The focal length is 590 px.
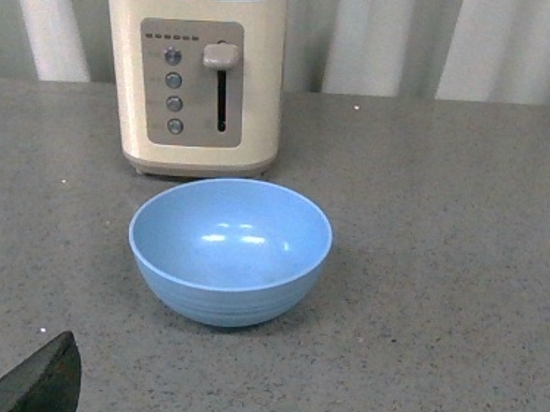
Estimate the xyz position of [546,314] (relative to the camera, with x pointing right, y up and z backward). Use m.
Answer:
(0.188, -0.076, -0.405)

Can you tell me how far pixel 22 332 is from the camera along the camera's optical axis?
0.369 meters

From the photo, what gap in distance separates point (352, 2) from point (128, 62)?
1.130 ft

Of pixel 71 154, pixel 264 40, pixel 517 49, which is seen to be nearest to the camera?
pixel 264 40

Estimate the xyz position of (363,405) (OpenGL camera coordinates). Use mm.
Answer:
(50, -114, -329)

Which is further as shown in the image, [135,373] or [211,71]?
[211,71]

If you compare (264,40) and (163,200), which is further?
(264,40)

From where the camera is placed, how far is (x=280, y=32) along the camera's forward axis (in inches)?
19.50

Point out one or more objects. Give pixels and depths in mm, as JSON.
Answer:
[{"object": "blue bowl", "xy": [229, 249], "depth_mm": 446}]

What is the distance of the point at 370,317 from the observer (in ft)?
1.303

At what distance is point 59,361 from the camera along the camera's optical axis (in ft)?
0.292

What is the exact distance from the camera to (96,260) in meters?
0.442

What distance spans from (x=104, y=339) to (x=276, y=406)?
0.121 m

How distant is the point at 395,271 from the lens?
1.463ft

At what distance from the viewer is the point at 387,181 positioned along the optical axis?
0.579 metres

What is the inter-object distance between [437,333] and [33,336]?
26.2 cm

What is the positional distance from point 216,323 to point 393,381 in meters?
0.113

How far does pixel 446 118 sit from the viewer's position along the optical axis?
2.460 feet
